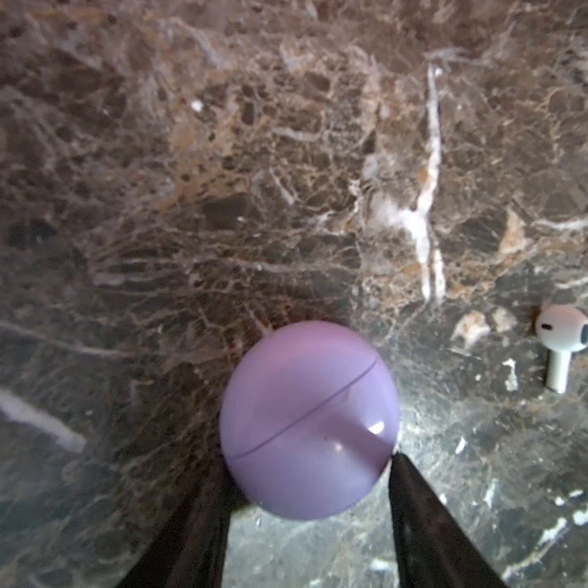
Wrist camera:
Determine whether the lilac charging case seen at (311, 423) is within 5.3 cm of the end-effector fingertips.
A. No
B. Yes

B. Yes

